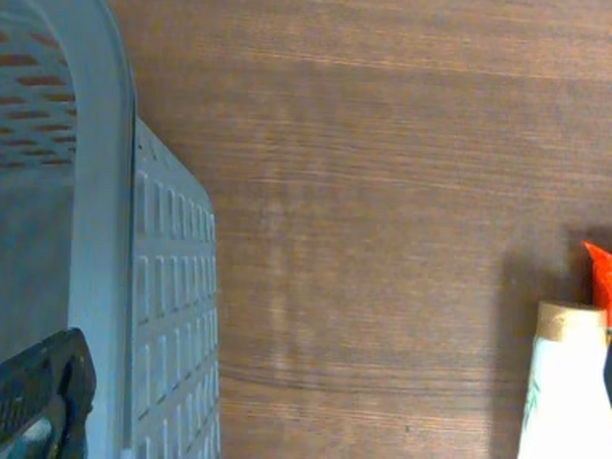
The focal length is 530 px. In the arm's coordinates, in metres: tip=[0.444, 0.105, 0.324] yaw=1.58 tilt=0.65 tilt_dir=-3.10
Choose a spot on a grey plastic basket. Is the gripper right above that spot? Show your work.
Grey plastic basket: pixel (26, 216)
Spot straight below the gripper: (361, 292)
Error right in the image ~ -0.278 m
Error up in the image ~ 0.058 m
Image right, in the arm's axes = (cos(yaw), sin(yaw)) = (cos(1.58), sin(1.58)) = (-0.009, 1.000)
Image up, in the arm's axes = (-sin(yaw), cos(yaw)) = (-1.000, -0.009)
Move = error right * image right + error up * image up = -0.278 * (-0.009, 1.000) + 0.058 * (-1.000, -0.009) = (-0.055, -0.279) m
New position = tip + move = (0.444, 0.105) + (-0.055, -0.279) = (0.389, -0.174) m
Length of the move = sqrt((-0.055)**2 + (-0.279)**2) = 0.284 m
Lined up (within 0.02 m)? 0.284 >= 0.02, so no
